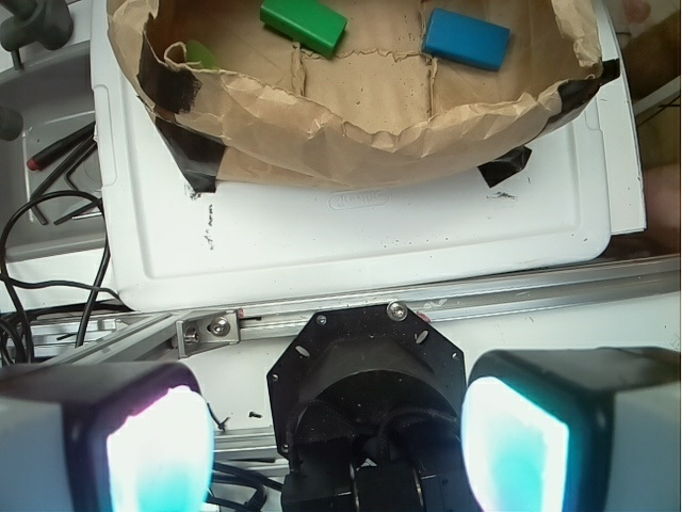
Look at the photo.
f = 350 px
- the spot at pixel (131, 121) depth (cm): 28.8
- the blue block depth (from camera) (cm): 26.9
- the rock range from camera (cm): Not found
